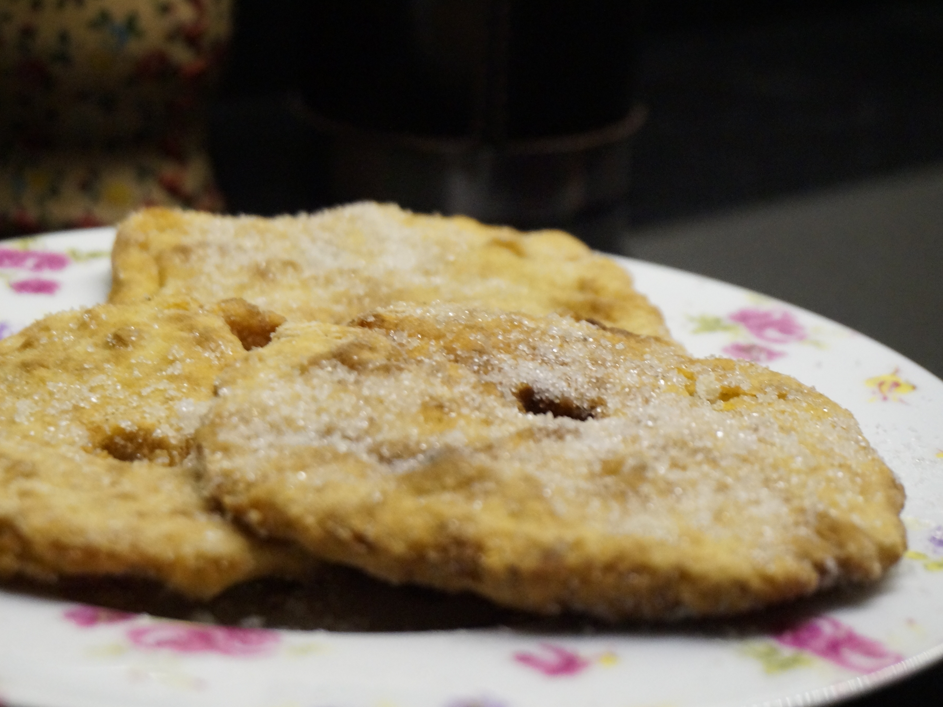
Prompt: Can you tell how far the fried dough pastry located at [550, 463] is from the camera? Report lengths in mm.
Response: Measured from the camera, the fried dough pastry located at [550, 463] is 313 mm away.

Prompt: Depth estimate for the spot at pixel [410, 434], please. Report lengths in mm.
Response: The spot at pixel [410, 434] appears at a camera distance of 318 mm.

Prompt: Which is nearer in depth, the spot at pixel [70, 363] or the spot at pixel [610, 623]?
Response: Weighing the spot at pixel [70, 363] against the spot at pixel [610, 623] for camera distance, the nearer is the spot at pixel [610, 623].

